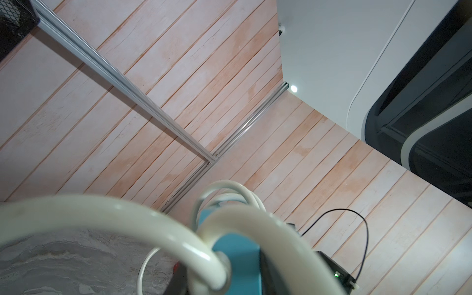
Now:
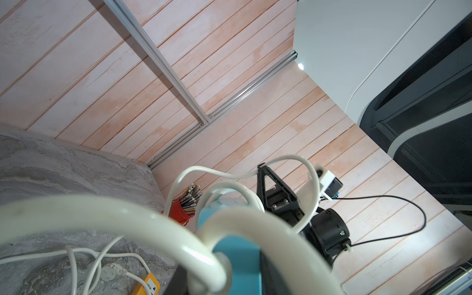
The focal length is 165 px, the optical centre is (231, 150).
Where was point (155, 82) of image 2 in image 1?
[162, 136]
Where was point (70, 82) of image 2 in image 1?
[86, 153]
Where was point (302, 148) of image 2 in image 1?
[310, 171]
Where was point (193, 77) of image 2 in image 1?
[195, 123]
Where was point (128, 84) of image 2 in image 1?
[138, 143]
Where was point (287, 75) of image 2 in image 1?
[283, 104]
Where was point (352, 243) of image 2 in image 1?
[388, 270]
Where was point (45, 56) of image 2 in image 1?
[65, 137]
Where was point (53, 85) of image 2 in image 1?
[72, 159]
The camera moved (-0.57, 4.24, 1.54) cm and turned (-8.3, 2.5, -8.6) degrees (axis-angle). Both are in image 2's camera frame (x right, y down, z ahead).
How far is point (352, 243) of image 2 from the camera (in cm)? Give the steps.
In image 1: (388, 270)
Lens distortion: small, but non-square pixels can throw off triangulation
Depth by eye: about 65.4 cm
